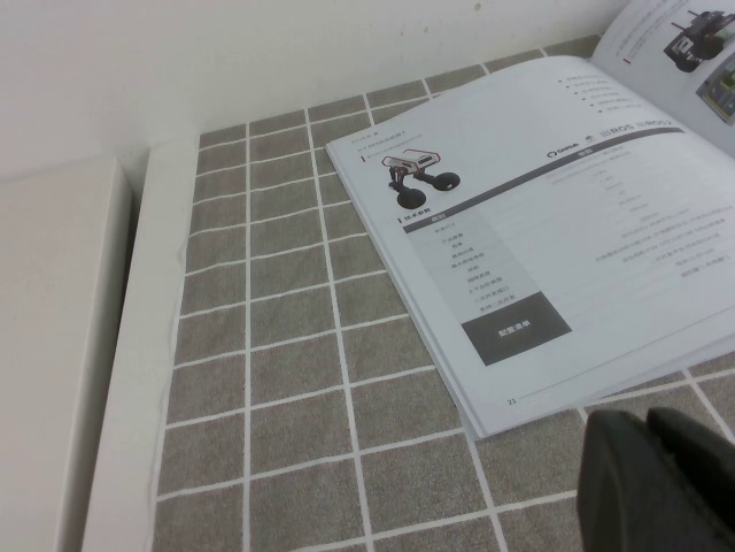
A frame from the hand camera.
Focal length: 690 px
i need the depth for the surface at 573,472 28 cm, roughly.
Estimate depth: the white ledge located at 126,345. 40 cm.
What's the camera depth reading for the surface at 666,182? About 39 cm.
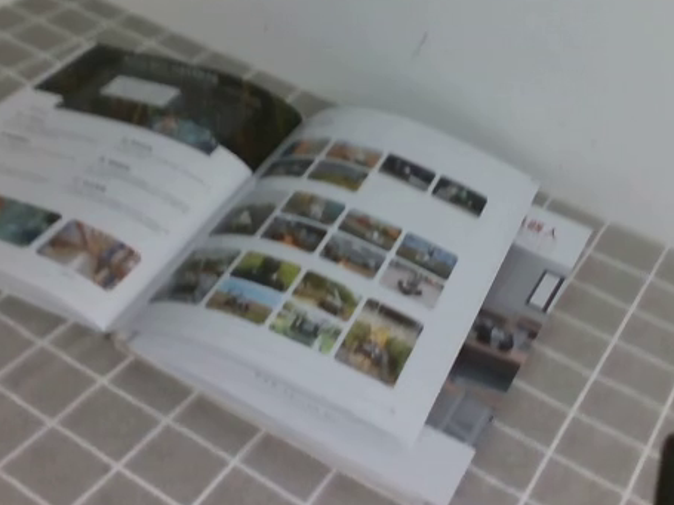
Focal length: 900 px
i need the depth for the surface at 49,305 57 cm, roughly.
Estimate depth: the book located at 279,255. 59 cm.
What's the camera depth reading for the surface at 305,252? About 59 cm.
